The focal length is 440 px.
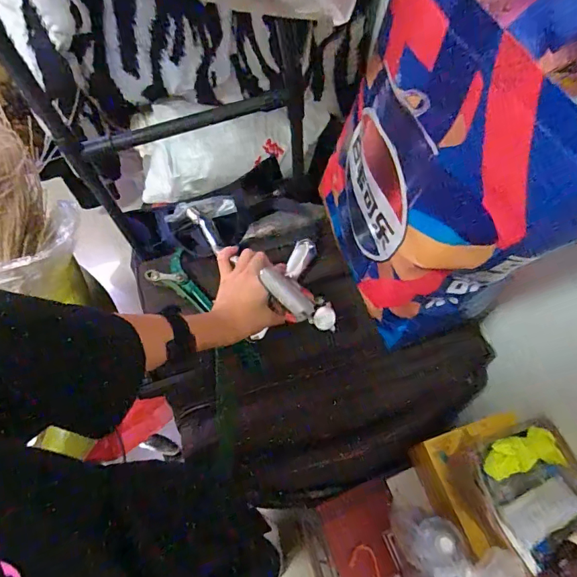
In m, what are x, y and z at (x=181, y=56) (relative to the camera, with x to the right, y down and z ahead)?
(-0.187, -0.404, 0.766)

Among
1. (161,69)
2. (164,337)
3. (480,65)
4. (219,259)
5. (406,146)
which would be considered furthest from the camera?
(161,69)

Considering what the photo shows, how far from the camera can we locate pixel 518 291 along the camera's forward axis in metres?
0.623

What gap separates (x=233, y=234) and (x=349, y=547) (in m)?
0.535

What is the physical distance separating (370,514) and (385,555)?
0.062 metres

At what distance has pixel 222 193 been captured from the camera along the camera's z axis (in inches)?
28.38

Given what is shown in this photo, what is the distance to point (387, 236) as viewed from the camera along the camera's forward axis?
1.424 feet

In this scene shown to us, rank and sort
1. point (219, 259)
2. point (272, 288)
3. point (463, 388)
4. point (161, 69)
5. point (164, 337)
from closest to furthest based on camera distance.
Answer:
point (164, 337) → point (272, 288) → point (219, 259) → point (463, 388) → point (161, 69)

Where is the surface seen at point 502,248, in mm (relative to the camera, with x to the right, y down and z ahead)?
(163, -31, 336)

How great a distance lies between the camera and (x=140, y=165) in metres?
0.983

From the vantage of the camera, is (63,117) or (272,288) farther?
(63,117)

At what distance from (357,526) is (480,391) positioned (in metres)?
0.297

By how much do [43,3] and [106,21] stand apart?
0.422ft

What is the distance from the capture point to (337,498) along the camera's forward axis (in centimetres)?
74.2

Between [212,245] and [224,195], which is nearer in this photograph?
[212,245]

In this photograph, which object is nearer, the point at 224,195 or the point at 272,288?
the point at 272,288

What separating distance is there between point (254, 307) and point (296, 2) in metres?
0.332

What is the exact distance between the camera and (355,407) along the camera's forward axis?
0.663m

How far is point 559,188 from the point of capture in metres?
0.270

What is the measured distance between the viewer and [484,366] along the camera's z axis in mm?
691

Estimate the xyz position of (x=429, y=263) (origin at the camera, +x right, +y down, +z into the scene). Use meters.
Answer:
(0.128, -0.023, 0.402)

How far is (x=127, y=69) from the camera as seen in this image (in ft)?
2.520

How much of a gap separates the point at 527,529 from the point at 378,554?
0.839ft
